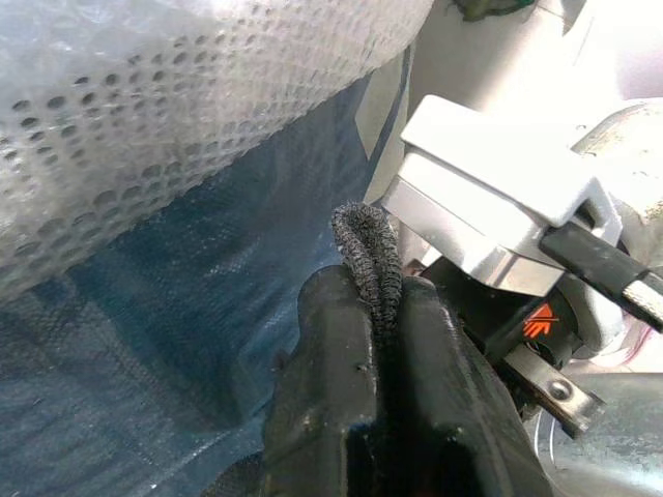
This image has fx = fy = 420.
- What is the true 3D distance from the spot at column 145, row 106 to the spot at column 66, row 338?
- I'd say 101 mm.
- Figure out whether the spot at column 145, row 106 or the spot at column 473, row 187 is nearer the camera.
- Pretty sure it's the spot at column 473, row 187.
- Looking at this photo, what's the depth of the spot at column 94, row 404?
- Somewhere near 195 mm.
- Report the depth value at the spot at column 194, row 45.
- 119 mm from the camera.
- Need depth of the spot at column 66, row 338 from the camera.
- I'd estimate 164 mm.
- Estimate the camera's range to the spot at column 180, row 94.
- I'd estimate 127 mm.
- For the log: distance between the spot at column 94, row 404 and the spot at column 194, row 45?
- I'd say 167 mm.
